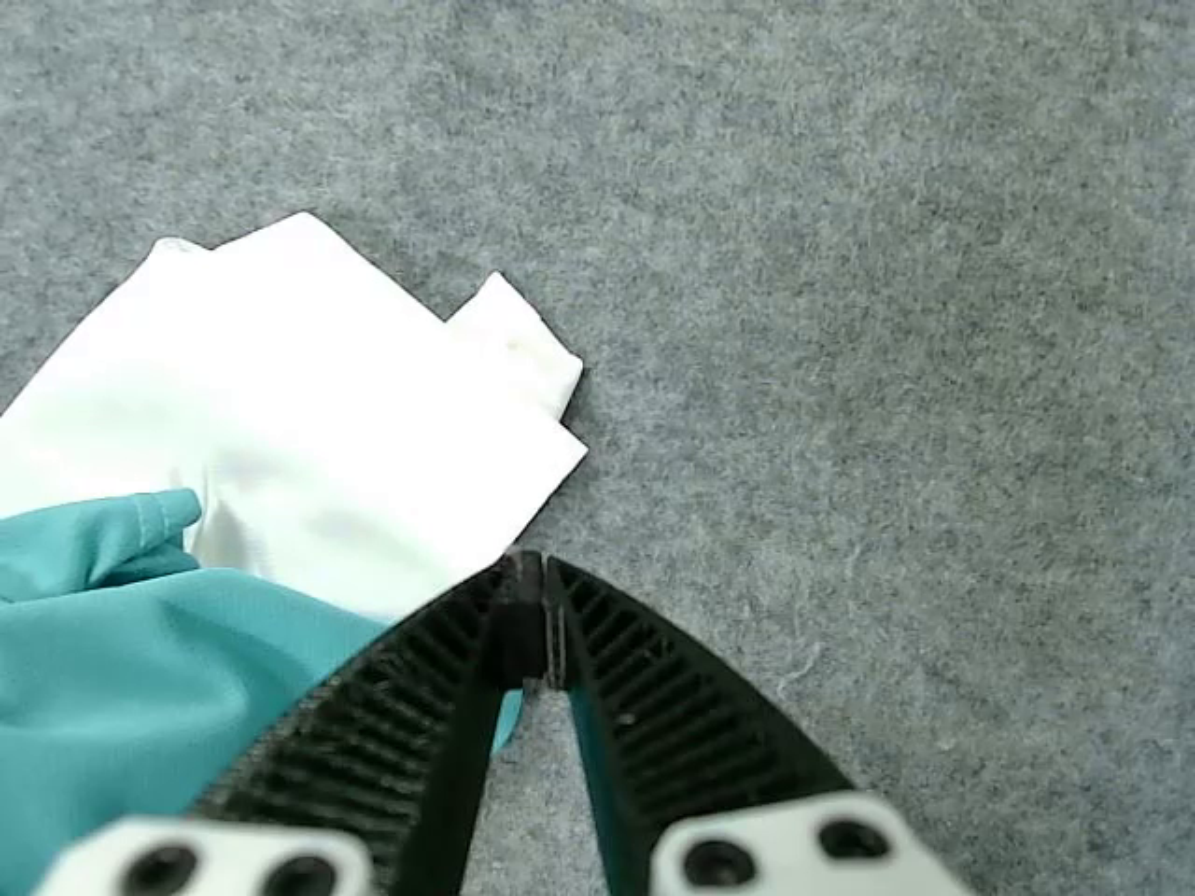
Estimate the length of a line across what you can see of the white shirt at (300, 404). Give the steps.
Physical size ≈ 14.1 cm
Endpoints: (64, 340), (565, 477)
Size in pixels = sqrt((565 - 64)^2 + (477 - 340)^2) = 519 px
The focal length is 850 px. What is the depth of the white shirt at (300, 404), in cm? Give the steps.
Depth = focal length * physical size / size in pixels = 850 * 14.1 / 519 = 23.1 cm
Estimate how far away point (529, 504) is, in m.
0.24
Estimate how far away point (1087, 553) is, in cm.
24.5
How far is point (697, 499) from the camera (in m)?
0.25
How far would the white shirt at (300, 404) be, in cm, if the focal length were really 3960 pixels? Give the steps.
Depth = focal length * physical size / size in pixels = 3960 * 14.1 / 519 = 107.6 cm
